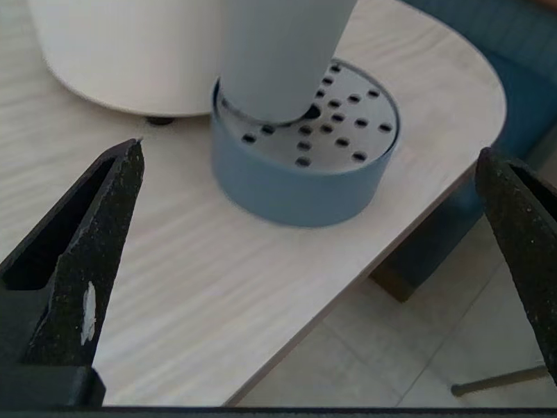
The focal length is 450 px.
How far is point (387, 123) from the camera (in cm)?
28.2
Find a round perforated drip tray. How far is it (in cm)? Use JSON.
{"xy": [298, 170], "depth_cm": 24.5}
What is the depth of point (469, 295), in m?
1.106
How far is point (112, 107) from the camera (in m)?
0.315
